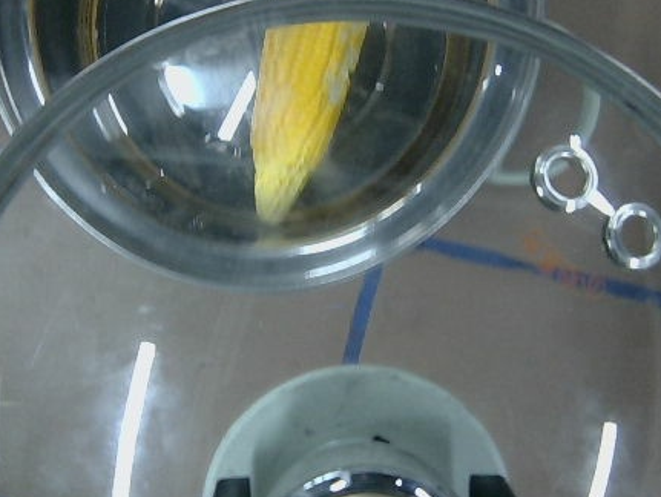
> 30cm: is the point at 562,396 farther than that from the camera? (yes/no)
Yes.
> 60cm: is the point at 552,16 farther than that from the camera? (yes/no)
No.
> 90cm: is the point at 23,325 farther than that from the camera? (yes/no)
No.
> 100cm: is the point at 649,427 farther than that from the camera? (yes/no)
No.
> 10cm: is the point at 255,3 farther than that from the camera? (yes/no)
Yes.
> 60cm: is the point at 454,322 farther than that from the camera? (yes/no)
No.
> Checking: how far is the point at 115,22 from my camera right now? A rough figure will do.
38cm.
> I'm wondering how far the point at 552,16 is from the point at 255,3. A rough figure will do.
31cm.
